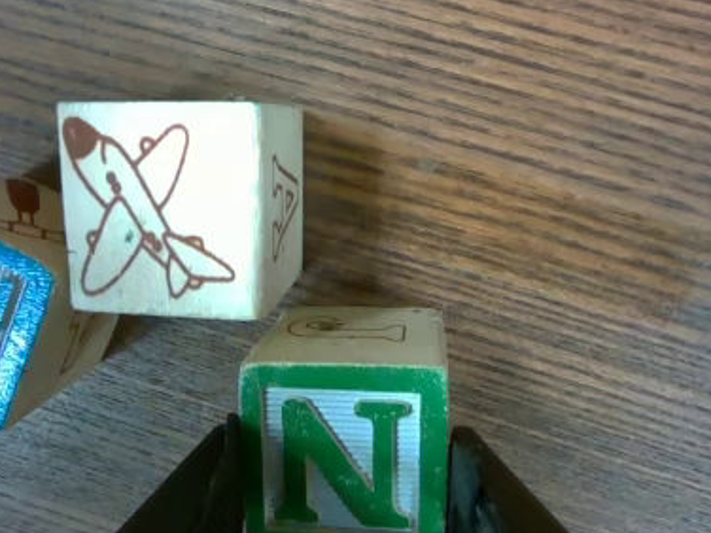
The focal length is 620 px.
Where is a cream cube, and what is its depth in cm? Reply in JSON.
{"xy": [182, 169], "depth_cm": 8.3}
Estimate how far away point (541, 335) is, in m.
0.111
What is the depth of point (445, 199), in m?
0.109
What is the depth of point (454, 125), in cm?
10.7
